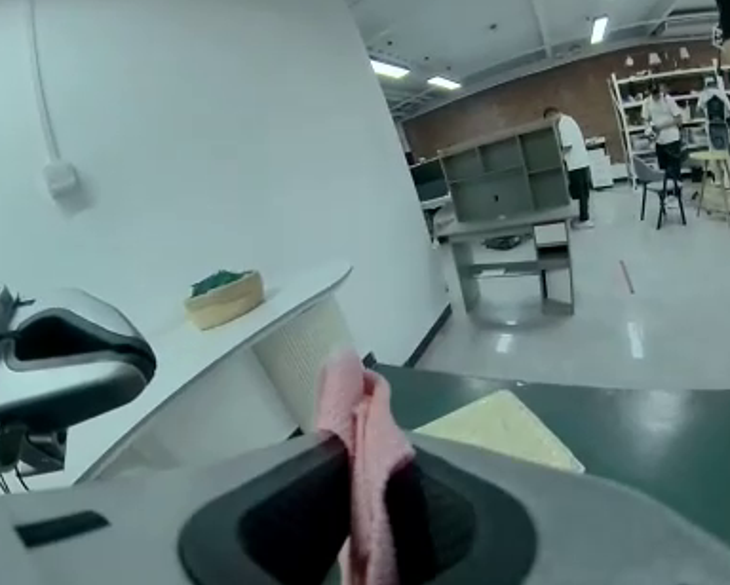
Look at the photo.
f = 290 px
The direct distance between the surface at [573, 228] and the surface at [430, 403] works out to 330 centimetres.
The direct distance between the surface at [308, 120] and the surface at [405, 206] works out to 91 centimetres.
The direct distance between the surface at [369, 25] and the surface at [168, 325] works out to 329 centimetres.
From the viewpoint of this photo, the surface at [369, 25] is 230 centimetres away.
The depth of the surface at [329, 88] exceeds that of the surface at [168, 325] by 60 centimetres.
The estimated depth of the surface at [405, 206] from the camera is 199 centimetres.
